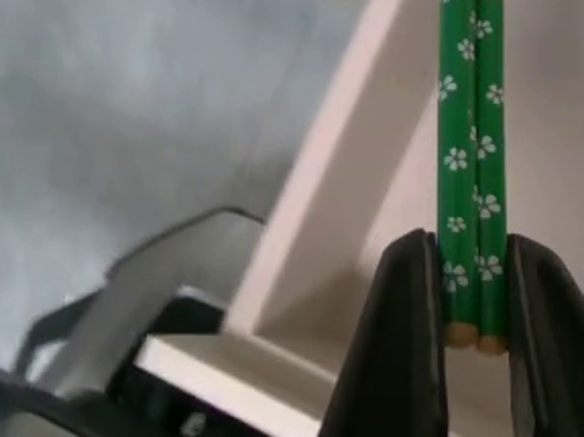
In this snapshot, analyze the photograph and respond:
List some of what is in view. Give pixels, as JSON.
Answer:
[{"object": "green-ended chopsticks", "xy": [471, 92]}]

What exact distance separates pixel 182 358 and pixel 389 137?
0.672 ft

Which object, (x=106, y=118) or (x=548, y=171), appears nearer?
(x=548, y=171)

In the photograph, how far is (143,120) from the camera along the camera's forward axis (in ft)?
3.423

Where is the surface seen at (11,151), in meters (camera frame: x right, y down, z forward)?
(-0.419, -0.099, 1.129)

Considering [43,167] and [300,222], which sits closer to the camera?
[300,222]

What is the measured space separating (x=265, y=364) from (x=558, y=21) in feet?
1.091

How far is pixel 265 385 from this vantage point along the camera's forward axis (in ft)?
1.171

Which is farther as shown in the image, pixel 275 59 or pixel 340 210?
pixel 275 59

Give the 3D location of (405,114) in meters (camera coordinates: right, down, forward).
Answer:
(0.082, -0.073, 0.470)

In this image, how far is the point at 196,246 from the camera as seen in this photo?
749 millimetres

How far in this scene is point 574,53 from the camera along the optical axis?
0.479m

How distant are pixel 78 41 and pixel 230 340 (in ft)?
2.721

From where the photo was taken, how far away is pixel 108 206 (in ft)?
3.463

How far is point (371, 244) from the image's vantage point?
0.501 metres

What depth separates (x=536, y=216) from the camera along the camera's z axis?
1.540 ft

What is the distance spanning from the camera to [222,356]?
0.376 meters

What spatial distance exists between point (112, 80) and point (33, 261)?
30.4 centimetres
